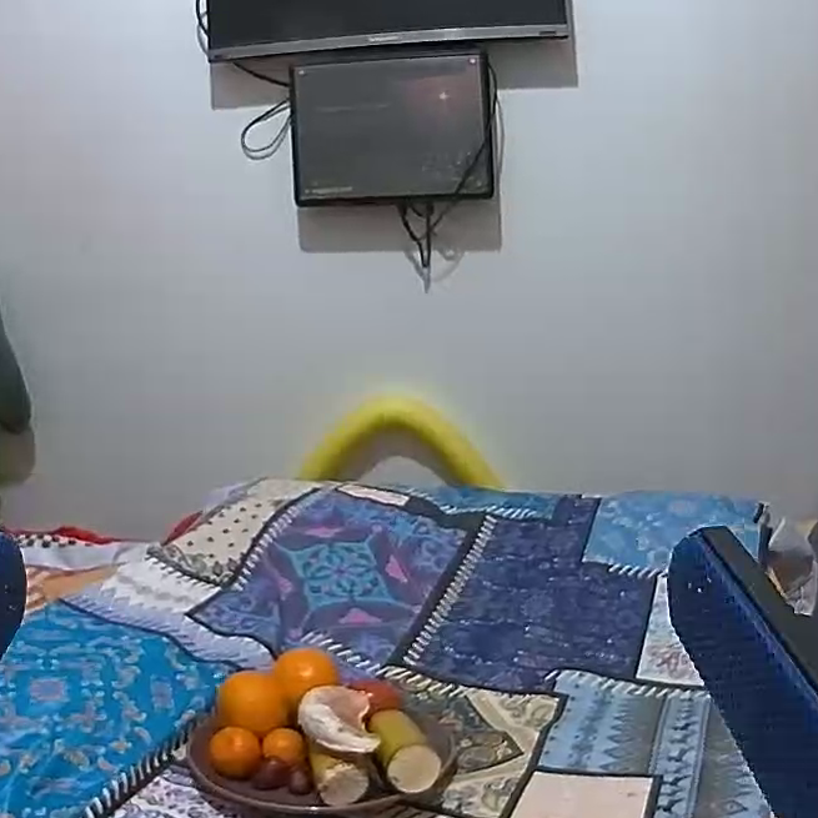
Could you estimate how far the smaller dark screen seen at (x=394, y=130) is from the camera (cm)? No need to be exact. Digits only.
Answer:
146
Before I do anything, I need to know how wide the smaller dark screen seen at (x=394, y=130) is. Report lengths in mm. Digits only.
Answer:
386
